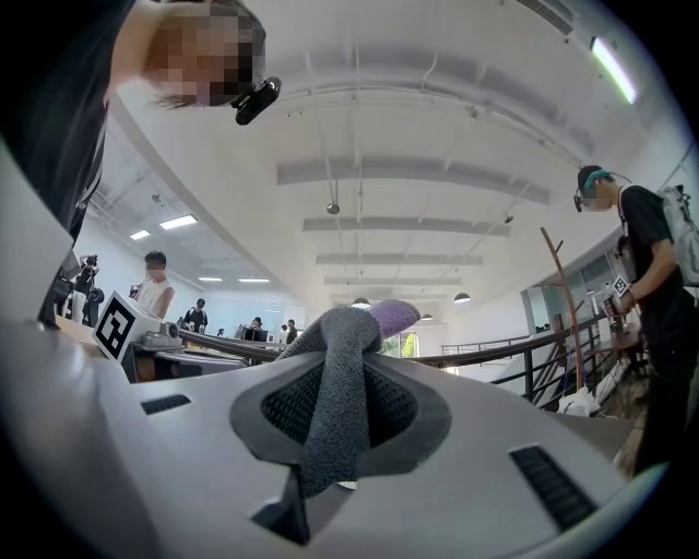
1. The spot at (x=457, y=249) is further than the spot at (x=403, y=212) by how much (meters)?
1.05 metres
2. Quick one: depth of the spot at (x=470, y=202) (meters)?
2.92 metres
3. How far apart are the spot at (x=237, y=134) and the spot at (x=470, y=202) in real space, point to point (meters)?
4.31 metres
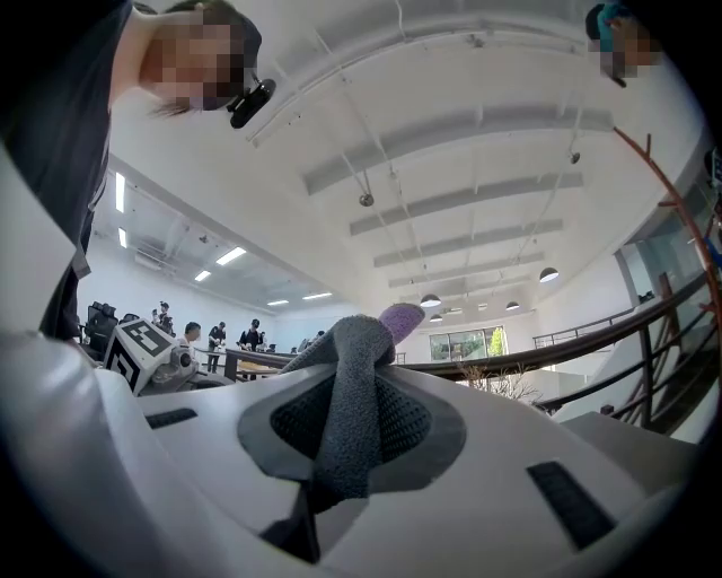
4. The spot at (x=509, y=237) is further than the spot at (x=344, y=168) by how much (meters)?
1.15 metres
5. Quick one: depth of the spot at (x=256, y=277) (meters)?
6.33 metres
6. How far apart are the spot at (x=433, y=152) and the spot at (x=430, y=161) in real space, point to point (meters)?
0.41 metres
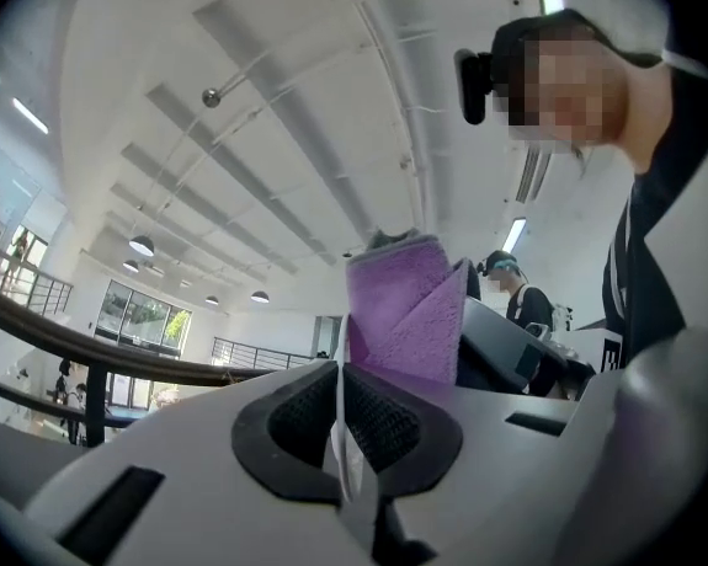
7. The spot at (x=238, y=256) is further than the spot at (x=456, y=163) by how much (meters)?
3.17 metres
8. Quick one: depth of the spot at (x=250, y=154) (meters)?
2.37 metres
9. How far apart are the spot at (x=238, y=256) and the spot at (x=334, y=129) in real space, point to point (meters)?
4.95 metres
